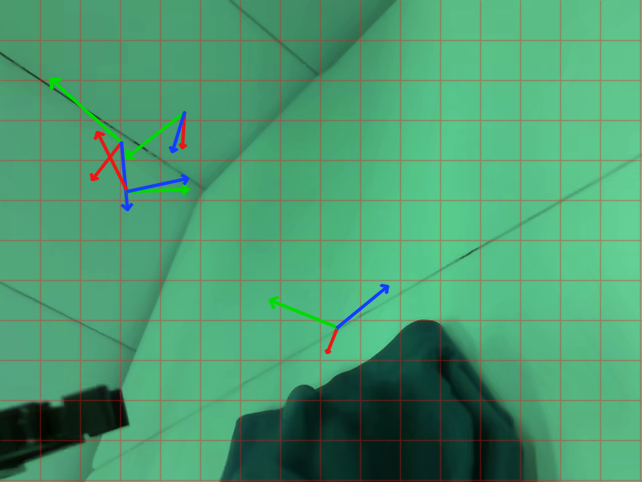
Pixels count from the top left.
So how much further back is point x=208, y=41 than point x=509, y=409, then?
About 68.8 cm.
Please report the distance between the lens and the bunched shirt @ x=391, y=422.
About 36.1 cm.
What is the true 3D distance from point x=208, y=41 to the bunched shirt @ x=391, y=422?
About 82.4 cm.
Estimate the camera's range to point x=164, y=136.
About 115.8 cm.
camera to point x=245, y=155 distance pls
About 117.6 cm.
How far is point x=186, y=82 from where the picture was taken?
About 107.2 cm.
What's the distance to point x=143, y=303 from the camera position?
About 109.2 cm.
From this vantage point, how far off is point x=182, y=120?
About 113.0 cm.
